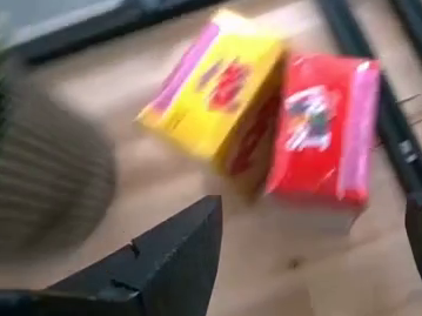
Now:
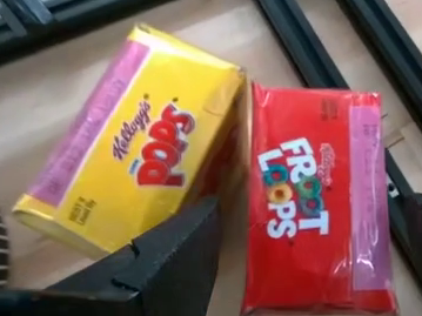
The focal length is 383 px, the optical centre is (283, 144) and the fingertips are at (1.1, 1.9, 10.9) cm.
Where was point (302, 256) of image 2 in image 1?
[307, 162]
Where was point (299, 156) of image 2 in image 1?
[314, 99]
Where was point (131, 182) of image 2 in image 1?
[204, 109]
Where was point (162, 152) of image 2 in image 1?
[226, 91]
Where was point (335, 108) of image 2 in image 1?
[344, 69]
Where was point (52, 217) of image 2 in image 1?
[157, 125]
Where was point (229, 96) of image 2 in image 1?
[272, 61]
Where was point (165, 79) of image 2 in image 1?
[231, 46]
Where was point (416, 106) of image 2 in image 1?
out of view
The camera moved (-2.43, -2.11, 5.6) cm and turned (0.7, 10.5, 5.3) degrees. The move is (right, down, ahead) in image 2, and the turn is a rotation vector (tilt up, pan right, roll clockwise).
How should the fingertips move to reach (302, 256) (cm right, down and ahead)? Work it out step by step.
In image 1: (307, 162)
Lens distortion: small
Without the rotation = (307, 162) rotated by (-0.7, -10.5, -5.3) degrees = (238, 168)
Disparity in y = 168 - 256 = -88 px
Pixels from centre = 168 - 144 = 24 px
Depth = (focal length * move down - pixels from centre * move ahead) / disparity = (383 * (-2.11) - 24 * 5.6) / (-88) = (-808.13 - 134.4) / (-88) = -942.53 / (-88) = 10.7 cm
Right of the camera = (x - centre x) * depth / focal length = (302 - 283) * 10.7 / 383 = 0.5 cm
Down from the camera = (y - centre y) * depth / focal length = (256 - 144) * 10.7 / 383 = 3.1 cm
From the fingertips = (right, down, depth) - fingertips = (0.5, 3.1, 10.7) - (1.1, 1.9, 10.9) = (-0.6, 1.2, -0.2) cm
Would the fingertips close on that exact spot? maybe
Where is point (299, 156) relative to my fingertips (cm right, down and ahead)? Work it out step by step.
In image 1: (314, 99)
Lens distortion: small
Without the rotation = (314, 99) rotated by (-0.7, -10.5, -5.3) degrees = (240, 104)
Disparity in x = 240 - 299 = -59 px
Pixels from centre = 240 - 283 = -43 px
Depth = (focal length * move right - pixels from centre * move ahead) / disparity = (383 * (-2.43) - (-43) * 5.6) / (-59) = (-930.69 - (-240.8)) / (-59) = -689.89 / (-59) = 11.7 cm
Right of the camera = (x - centre x) * depth / focal length = (299 - 283) * 11.7 / 383 = 0.5 cm
Down from the camera = (y - centre y) * depth / focal length = (156 - 144) * 11.7 / 383 = 0.4 cm
From the fingertips = (right, down, depth) - fingertips = (0.5, 0.4, 11.7) - (1.1, 1.9, 10.9) = (-0.6, -1.5, 0.8) cm
Would the fingertips close on that exact spot? maybe
